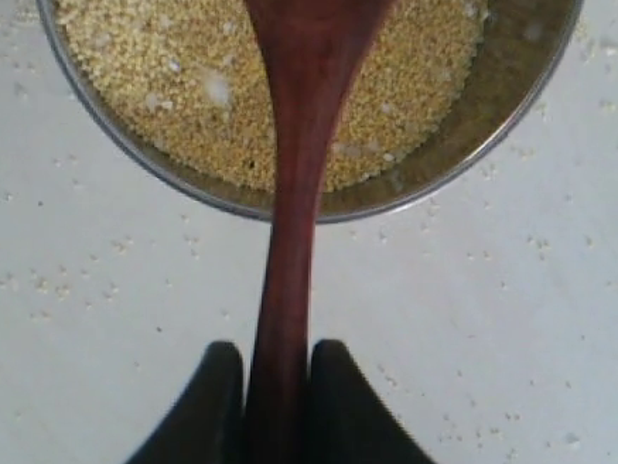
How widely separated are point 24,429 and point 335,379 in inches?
8.78

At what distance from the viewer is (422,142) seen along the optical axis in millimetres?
211

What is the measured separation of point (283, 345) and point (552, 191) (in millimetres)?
189

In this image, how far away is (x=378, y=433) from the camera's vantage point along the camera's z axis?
0.292 feet

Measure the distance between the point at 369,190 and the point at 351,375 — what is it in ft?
0.348

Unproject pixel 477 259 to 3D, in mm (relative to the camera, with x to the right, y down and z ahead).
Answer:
(64, 10, 271)

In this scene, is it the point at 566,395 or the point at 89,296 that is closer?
the point at 89,296

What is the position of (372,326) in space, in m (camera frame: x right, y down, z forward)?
(0.025, 0.037, 0.277)

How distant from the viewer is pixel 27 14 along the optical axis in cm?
23.3

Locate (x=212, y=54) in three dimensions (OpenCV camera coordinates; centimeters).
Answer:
(-2.7, -5.0, 19.3)

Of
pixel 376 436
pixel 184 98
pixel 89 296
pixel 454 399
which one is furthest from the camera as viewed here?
pixel 454 399

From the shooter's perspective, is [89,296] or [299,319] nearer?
[299,319]

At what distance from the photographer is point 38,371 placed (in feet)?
0.900

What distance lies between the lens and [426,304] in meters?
0.275

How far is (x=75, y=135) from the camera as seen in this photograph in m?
0.247

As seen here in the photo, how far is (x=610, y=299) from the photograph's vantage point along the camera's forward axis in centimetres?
27.9

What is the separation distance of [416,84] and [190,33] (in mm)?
68

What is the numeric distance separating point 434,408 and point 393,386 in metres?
0.020

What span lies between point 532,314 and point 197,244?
0.438ft

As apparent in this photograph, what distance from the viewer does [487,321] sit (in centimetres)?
27.9

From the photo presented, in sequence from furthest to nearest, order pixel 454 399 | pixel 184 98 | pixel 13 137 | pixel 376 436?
pixel 454 399, pixel 13 137, pixel 184 98, pixel 376 436

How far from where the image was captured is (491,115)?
194 millimetres

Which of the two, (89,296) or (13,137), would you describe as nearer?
(13,137)
